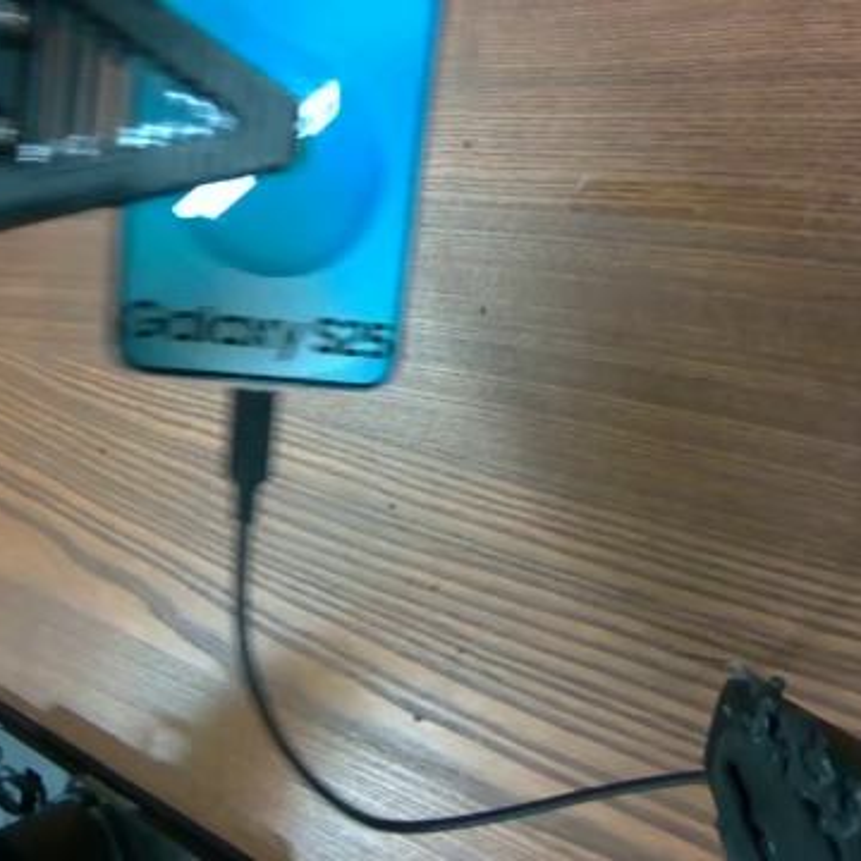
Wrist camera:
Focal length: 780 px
How much does the wrist need to advance for the fingertips to be even with the phone located at 266,259? Reply in plain English.
Counting only the direction the gripper points, the phone located at 266,259 is ahead of the jaw tips by 11 cm.

Is the gripper more to the left than the phone located at 266,259 is? Reply YES or NO.
NO

